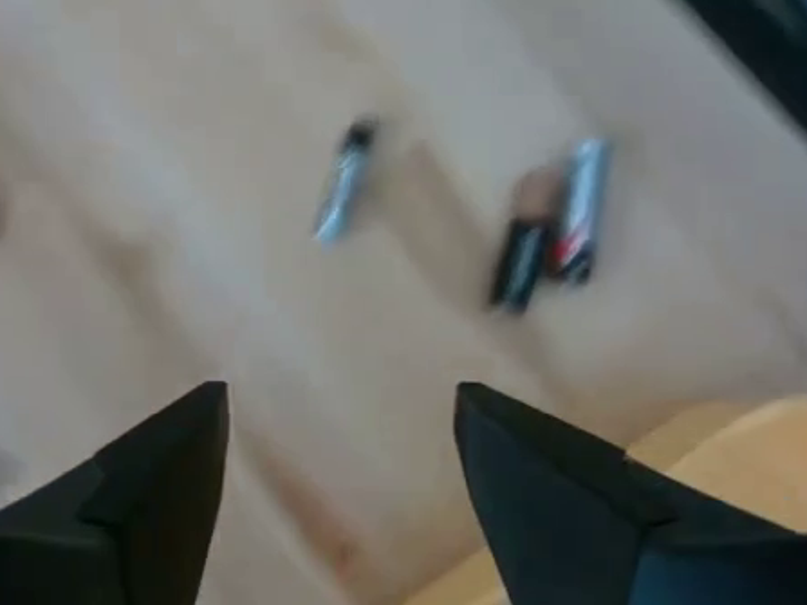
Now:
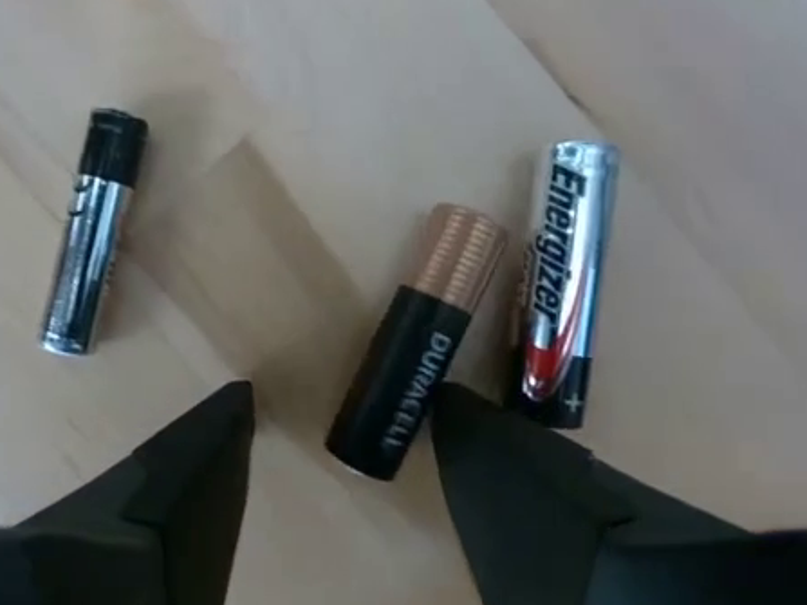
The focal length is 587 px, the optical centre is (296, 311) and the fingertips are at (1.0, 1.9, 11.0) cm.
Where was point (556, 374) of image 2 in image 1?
[574, 249]
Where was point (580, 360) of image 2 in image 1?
[587, 241]
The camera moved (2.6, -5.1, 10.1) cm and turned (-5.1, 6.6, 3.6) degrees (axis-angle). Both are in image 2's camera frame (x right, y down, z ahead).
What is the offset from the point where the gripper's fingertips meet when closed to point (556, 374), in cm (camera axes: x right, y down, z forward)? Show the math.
In image 1: (574, 249)
Lens distortion: small
Corrected for the turn = (574, 249) rotated by (5.1, -6.6, -3.6) degrees = (493, 185)
Parallax in y = 185 - 374 = -189 px
Pixels from centre = 185 - 311 = -126 px
Depth = (focal length * move down - pixels from centre * move ahead) / parallax = (587 * (-5.1) - (-126) * 10.1) / (-189) = (-2993.7 - (-1272.6)) / (-189) = -1721.1 / (-189) = 9.1 cm
Right of the camera = (x - centre x) * depth / focal length = (556 - 296) * 9.1 / 587 = 4.0 cm
Down from the camera = (y - centre y) * depth / focal length = (374 - 311) * 9.1 / 587 = 1.0 cm
Offset = (right, down, depth) - fingertips = (4.0, 1.0, 9.1) - (1.0, 1.9, 11.0) = (3.0, -0.9, -1.9) cm
Between the fingers? maybe
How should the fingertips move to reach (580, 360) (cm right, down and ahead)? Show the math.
In image 1: (587, 241)
Lens distortion: small
Corrected for the turn = (587, 241) rotated by (5.1, -6.6, -3.6) degrees = (504, 176)
Parallax in y = 176 - 360 = -184 px
Pixels from centre = 176 - 311 = -135 px
Depth = (focal length * move down - pixels from centre * move ahead) / parallax = (587 * (-5.1) - (-135) * 10.1) / (-184) = (-2993.7 - (-1363.5)) / (-184) = -1630.2 / (-184) = 8.9 cm
Right of the camera = (x - centre x) * depth / focal length = (580 - 296) * 8.9 / 587 = 4.3 cm
Down from the camera = (y - centre y) * depth / focal length = (360 - 311) * 8.9 / 587 = 0.7 cm
Offset = (right, down, depth) - fingertips = (4.3, 0.7, 8.9) - (1.0, 1.9, 11.0) = (3.3, -1.2, -2.1) cm
Between the fingers? maybe
